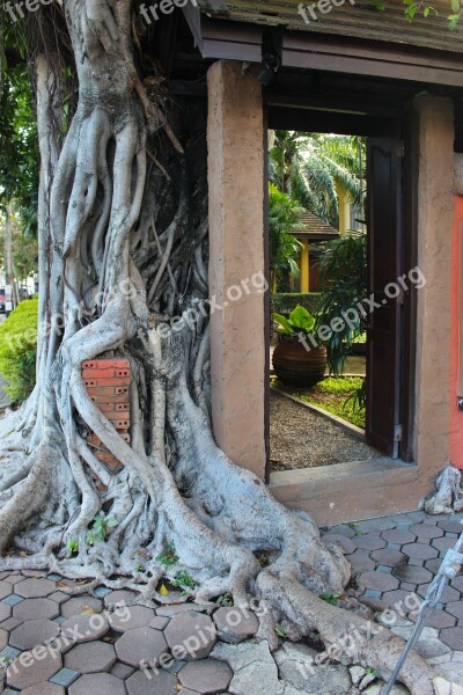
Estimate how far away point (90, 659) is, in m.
2.889
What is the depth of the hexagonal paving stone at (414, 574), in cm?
379.7
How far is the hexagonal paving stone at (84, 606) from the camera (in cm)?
333.8
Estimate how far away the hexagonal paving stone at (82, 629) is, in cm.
312.7
